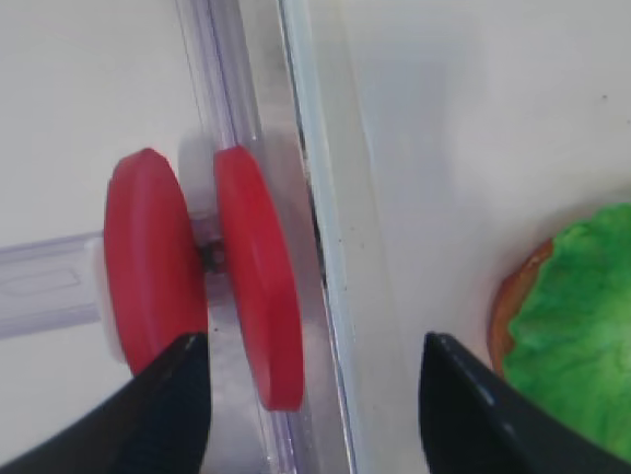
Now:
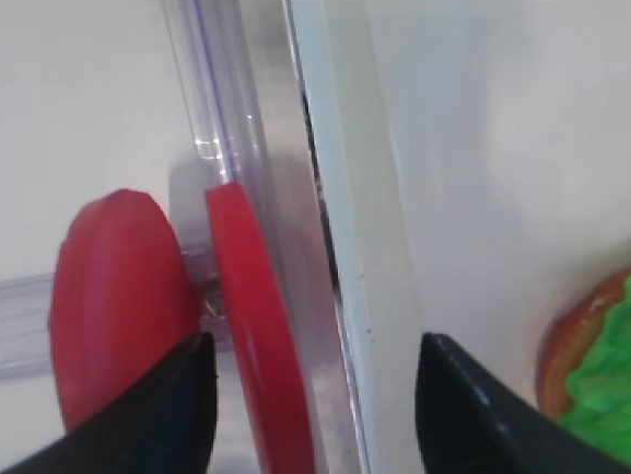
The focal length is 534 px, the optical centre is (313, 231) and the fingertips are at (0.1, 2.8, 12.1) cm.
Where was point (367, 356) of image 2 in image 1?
[345, 309]
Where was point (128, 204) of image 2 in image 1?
[154, 162]
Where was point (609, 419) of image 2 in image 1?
[545, 359]
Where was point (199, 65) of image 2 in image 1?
[207, 58]
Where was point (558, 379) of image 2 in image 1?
[502, 325]
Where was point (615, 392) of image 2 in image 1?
[548, 334]
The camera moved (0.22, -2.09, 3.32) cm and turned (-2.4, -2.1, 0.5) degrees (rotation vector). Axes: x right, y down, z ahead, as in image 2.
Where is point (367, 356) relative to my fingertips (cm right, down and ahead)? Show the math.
Same point in image 1: (345, 309)
Lens distortion: small
Without the rotation = (345, 309) rotated by (2.4, 2.1, -0.5) degrees = (365, 286)
Disparity in y = 286 - 356 = -70 px
Pixels from centre = 286 - 231 = 55 px
Depth = (focal length * move down - pixels from centre * move ahead) / disparity = (534 * (-2.09) - 55 * 3.32) / (-70) = (-1116.06 - 182.6) / (-70) = -1298.66 / (-70) = 18.6 cm
Right of the camera = (x - centre x) * depth / focal length = (367 - 313) * 18.6 / 534 = 1.9 cm
Down from the camera = (y - centre y) * depth / focal length = (356 - 231) * 18.6 / 534 = 4.4 cm
From the fingertips = (right, down, depth) - fingertips = (1.9, 4.4, 18.6) - (0.1, 2.8, 12.1) = (1.8, 1.6, 6.5) cm
Would closing now pinch that exact spot? no
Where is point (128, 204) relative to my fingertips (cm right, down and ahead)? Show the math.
Same point in image 1: (154, 162)
Lens distortion: small
Without the rotation = (154, 162) rotated by (2.4, 2.1, -0.5) degrees = (173, 141)
Disparity in y = 141 - 204 = -63 px
Pixels from centre = 141 - 231 = -90 px
Depth = (focal length * move down - pixels from centre * move ahead) / disparity = (534 * (-2.09) - (-90) * 3.32) / (-63) = (-1116.06 - (-298.8)) / (-63) = -817.26 / (-63) = 13.0 cm
Right of the camera = (x - centre x) * depth / focal length = (128 - 313) * 13.0 / 534 = -4.5 cm
Down from the camera = (y - centre y) * depth / focal length = (204 - 231) * 13.0 / 534 = -0.7 cm
From the fingertips = (right, down, depth) - fingertips = (-4.5, -0.7, 13.0) - (0.1, 2.8, 12.1) = (-4.6, -3.5, 0.9) cm
Would closing now pinch that exact spot? no
